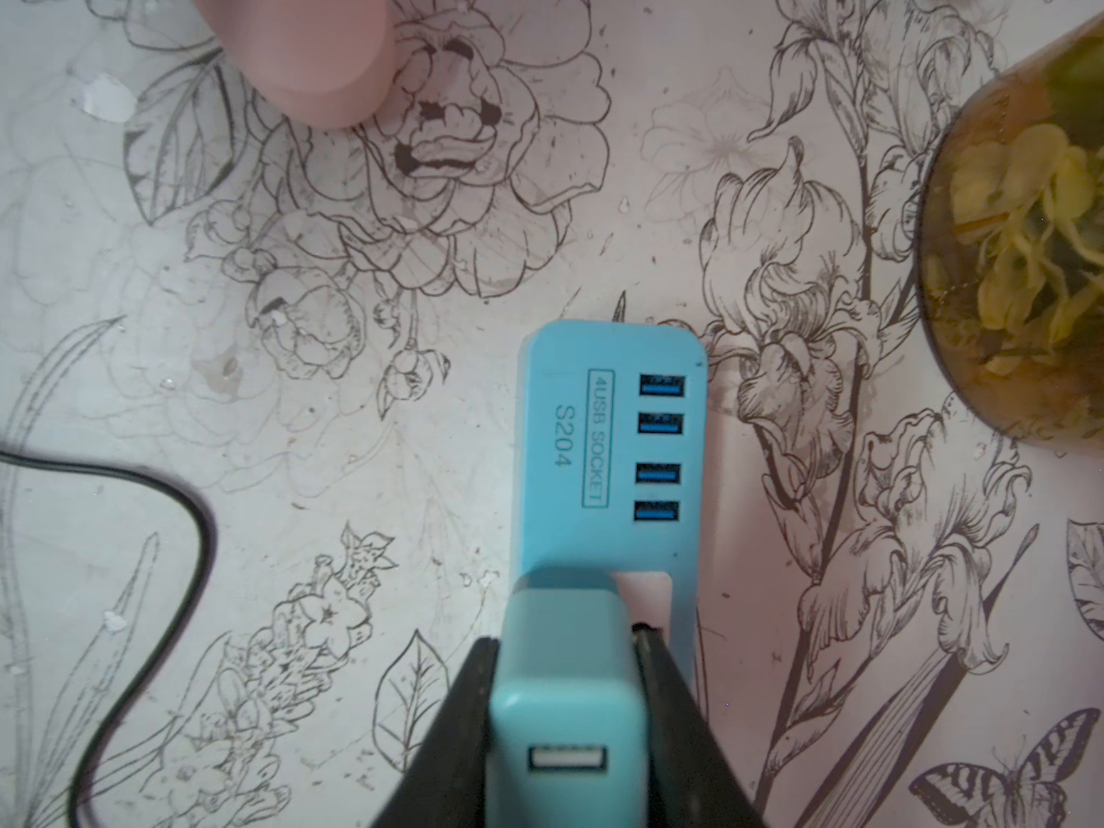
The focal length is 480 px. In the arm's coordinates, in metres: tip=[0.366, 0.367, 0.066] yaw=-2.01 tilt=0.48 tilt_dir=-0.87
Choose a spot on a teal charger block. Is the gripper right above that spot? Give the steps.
Teal charger block: at (565, 711)
Going straight down, the gripper lands at: (568, 666)
Gap right in the image ≈ -0.005 m
Gap up in the image ≈ 0.006 m, after correcting for the viewing angle (in raw pixels, the point is below the landing spot)
Image right, in the arm's axes = (cos(yaw), sin(yaw)) = (cos(-2.01), sin(-2.01)) = (-0.425, -0.905)
Image up, in the arm's axes = (-sin(yaw), cos(yaw)) = (0.905, -0.425)
Move = gap right × image right + gap up × image up = -0.005 × (-0.425, -0.905) + 0.006 × (0.905, -0.425) = (0.008, 0.002) m
Goal = tip + move = (0.366, 0.367) + (0.008, 0.002) = (0.374, 0.369) m
Length of the move = √(0.008² + 0.002²) = 0.008 m
Lined up (within 0.02 m)? 0.008 < 0.02, so yes
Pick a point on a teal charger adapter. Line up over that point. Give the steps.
Teal charger adapter: at (612, 382)
Going straight down, the gripper lands at: (568, 666)
Gap right in the image ≈ 0.016 m
Gap up in the image ≈ 0.053 m
Image right, in the arm's axes = (cos(yaw), sin(yaw)) = (cos(-2.01), sin(-2.01)) = (-0.425, -0.905)
Image up, in the arm's axes = (-sin(yaw), cos(yaw)) = (0.905, -0.425)
Move = gap right × image right + gap up × image up = 0.016 × (-0.425, -0.905) + 0.053 × (0.905, -0.425) = (0.041, -0.037) m
Goal = tip + move = (0.366, 0.367) + (0.041, -0.037) = (0.407, 0.330) m
Length of the move = √(0.041² + (-0.037)²) = 0.055 m
Lined up already (within 0.02 m)? 0.055 ≥ 0.02, so no
